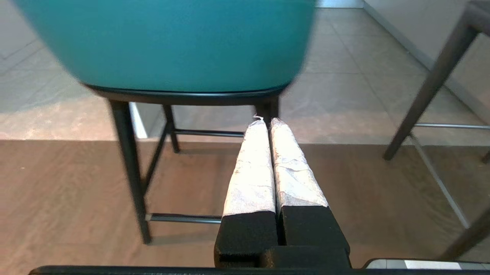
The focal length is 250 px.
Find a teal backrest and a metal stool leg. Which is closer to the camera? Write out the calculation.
Teal backrest: pixel (162, 45), depth ≈ 29.1 cm
Metal stool leg: pixel (120, 111), depth ≈ 45.8 cm
Depths: 29.1 < 45.8
Closer to the camera: teal backrest
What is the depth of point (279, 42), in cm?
30.2
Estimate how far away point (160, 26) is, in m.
0.271
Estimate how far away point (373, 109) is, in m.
1.203
